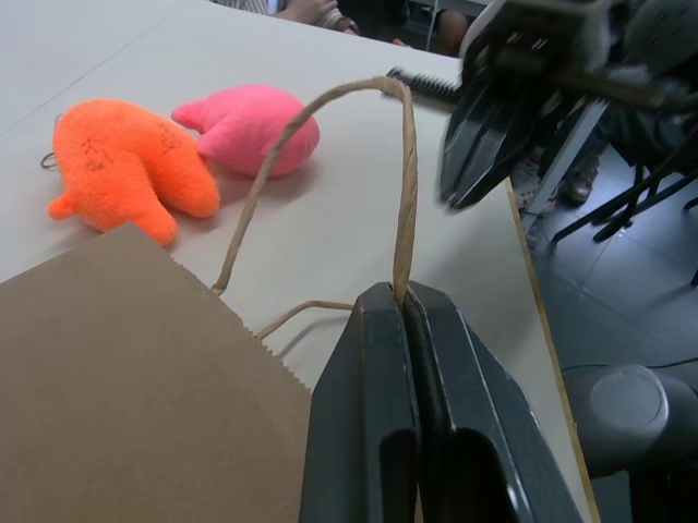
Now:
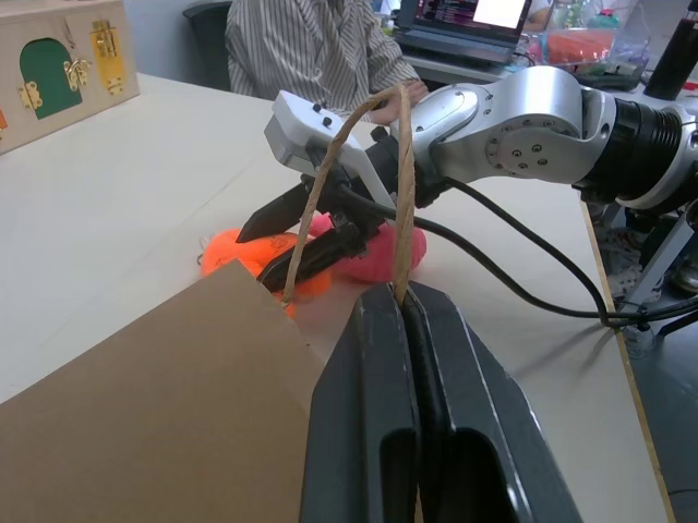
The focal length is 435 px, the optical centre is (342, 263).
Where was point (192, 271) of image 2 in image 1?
[40, 180]
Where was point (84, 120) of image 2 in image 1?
out of view
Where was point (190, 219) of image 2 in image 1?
[35, 117]
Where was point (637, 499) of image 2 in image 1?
[528, 366]
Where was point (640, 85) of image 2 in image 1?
out of view
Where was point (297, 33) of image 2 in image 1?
out of view
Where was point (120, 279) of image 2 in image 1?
out of view
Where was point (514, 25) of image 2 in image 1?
out of view
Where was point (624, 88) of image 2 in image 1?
out of view
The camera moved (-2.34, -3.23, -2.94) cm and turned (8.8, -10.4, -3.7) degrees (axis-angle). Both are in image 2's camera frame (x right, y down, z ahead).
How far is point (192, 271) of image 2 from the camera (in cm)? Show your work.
Match in image 1: (40, 180)
Lens distortion: small
Corrected for the turn = (40, 180) rotated by (-8.8, 10.4, 3.7) degrees = (152, 238)
Disparity in x = 152 - 192 = -40 px
Pixels from centre = 152 - 342 = -190 px
Depth = (focal length * move right - pixels from centre * move ahead) / disparity = (435 * (-2.34) - (-190) * (-2.94)) / (-40) = (-1017.9 - 558.6) / (-40) = -1576.5 / (-40) = 39.4 cm
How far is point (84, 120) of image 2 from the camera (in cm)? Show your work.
Match in image 1: out of view, so can't triangulate
Depth by eye ~ 65.3 cm
